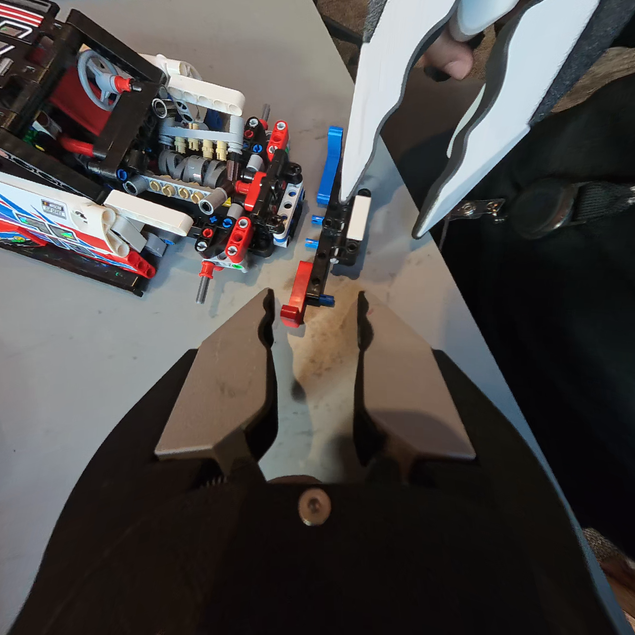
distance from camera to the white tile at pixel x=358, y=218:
14.5 cm
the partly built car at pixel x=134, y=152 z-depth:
12.6 cm
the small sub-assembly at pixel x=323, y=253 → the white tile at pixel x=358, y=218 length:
2.6 cm
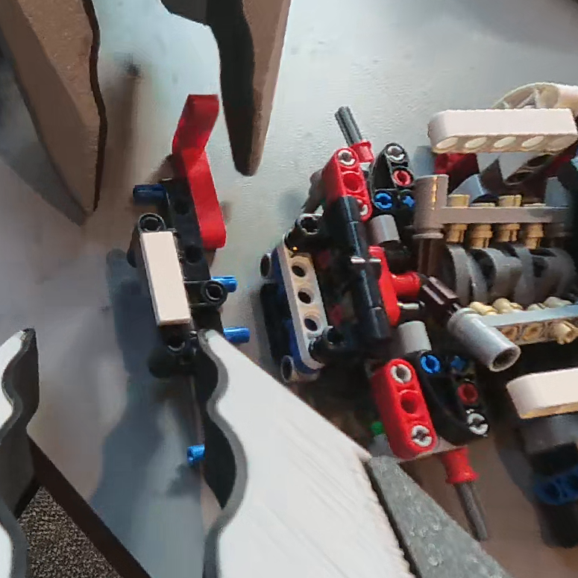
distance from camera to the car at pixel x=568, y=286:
18.5 cm
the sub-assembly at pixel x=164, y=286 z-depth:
14.9 cm
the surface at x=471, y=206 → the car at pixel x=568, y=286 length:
3.3 cm
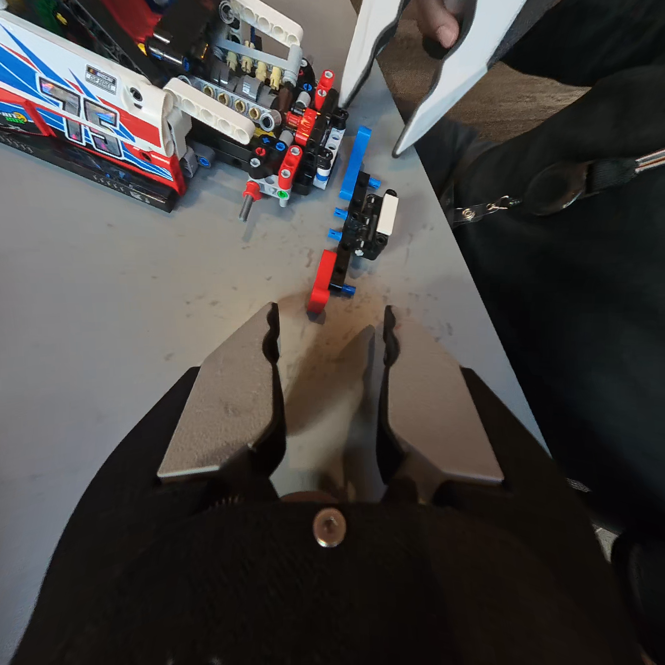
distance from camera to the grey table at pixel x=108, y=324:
13.4 cm
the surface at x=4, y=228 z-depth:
13.4 cm
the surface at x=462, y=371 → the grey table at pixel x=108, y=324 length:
15.7 cm
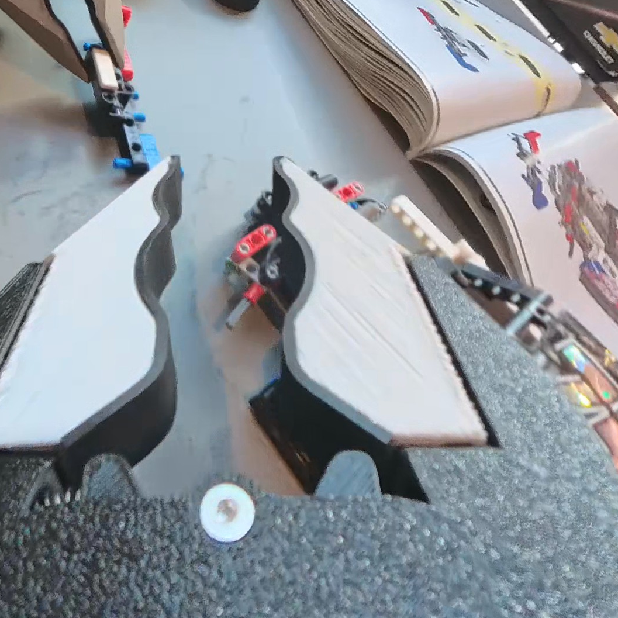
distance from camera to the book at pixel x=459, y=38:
34.5 cm
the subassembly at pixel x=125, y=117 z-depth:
21.2 cm
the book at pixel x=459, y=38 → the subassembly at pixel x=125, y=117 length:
26.8 cm
